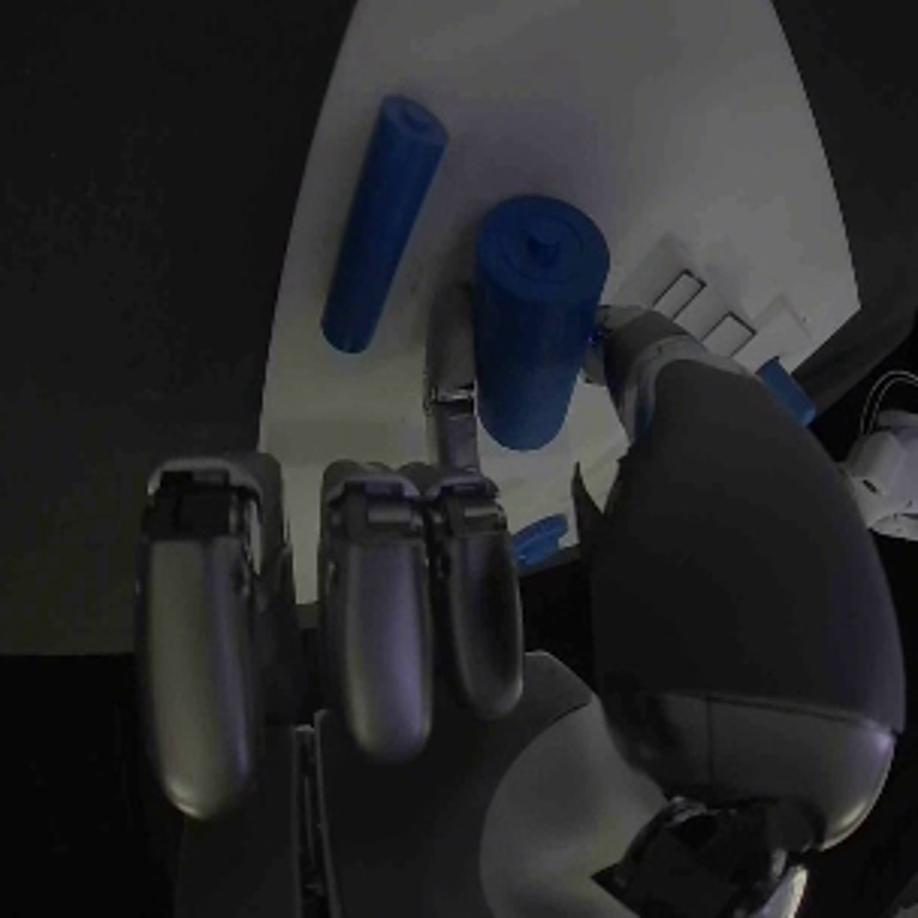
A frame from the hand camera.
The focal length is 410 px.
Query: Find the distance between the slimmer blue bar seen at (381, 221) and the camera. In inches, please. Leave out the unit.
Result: 2.9
